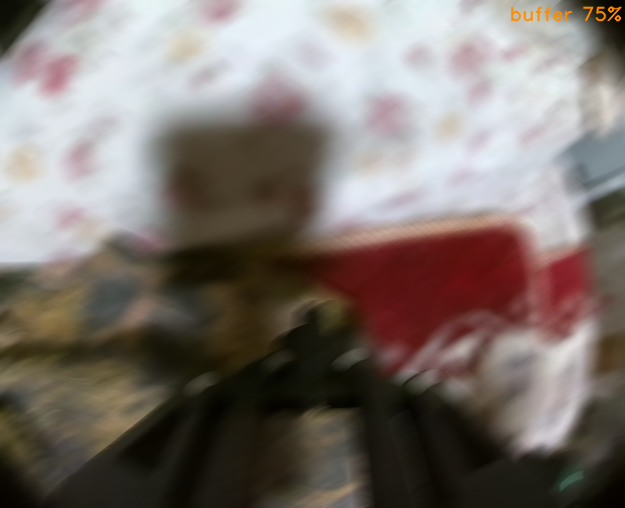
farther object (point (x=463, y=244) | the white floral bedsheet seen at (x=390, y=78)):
point (x=463, y=244)
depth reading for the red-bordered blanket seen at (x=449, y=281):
194 millimetres
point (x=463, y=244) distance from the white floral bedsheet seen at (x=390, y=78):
170 millimetres
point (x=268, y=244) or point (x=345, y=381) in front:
point (x=345, y=381)
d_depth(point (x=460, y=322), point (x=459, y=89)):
80 millimetres
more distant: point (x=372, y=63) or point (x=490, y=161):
point (x=490, y=161)
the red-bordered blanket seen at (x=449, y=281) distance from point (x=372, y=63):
187 millimetres
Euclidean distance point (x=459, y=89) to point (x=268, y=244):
170 millimetres
